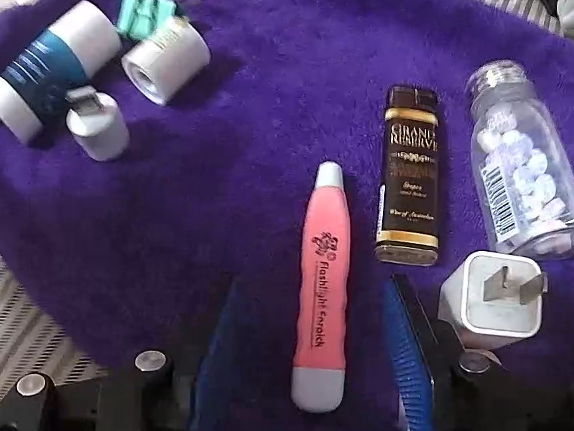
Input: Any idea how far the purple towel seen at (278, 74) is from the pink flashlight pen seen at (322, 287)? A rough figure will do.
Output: About 11 cm.
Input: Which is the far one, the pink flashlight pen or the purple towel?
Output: The purple towel.
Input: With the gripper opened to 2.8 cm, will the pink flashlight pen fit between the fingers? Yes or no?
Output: Yes.
